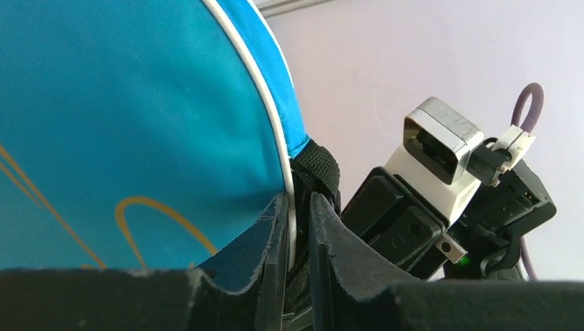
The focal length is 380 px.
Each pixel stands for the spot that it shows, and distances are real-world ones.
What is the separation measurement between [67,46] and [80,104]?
19mm

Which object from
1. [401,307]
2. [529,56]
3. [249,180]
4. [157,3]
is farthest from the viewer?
[529,56]

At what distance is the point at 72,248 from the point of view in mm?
160

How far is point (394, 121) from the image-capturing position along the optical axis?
2.794 ft

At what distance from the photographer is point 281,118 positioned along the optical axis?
0.426 feet

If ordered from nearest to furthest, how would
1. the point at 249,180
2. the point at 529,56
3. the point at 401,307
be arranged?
the point at 401,307 → the point at 249,180 → the point at 529,56

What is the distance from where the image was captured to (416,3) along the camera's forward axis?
80.9cm

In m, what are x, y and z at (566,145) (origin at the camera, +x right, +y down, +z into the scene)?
(0.569, -0.042, 0.764)

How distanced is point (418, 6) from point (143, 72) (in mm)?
828

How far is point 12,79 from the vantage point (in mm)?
118

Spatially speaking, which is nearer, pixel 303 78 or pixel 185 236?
pixel 185 236

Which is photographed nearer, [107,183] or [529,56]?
[107,183]

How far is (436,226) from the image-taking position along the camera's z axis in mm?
228

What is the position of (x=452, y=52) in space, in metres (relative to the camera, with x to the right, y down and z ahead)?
(0.347, -0.245, 0.803)

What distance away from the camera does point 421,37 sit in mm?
815

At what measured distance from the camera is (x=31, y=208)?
0.482 feet

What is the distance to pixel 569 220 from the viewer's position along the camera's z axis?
77.1 centimetres

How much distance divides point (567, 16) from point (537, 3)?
62 mm

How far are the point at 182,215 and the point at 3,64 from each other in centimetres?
7.5

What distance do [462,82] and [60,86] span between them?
2.723 feet

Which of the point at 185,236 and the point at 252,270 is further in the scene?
the point at 185,236

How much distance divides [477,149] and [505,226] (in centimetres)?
11.6

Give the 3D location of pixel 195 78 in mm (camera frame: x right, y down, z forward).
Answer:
(-30, -27, 117)
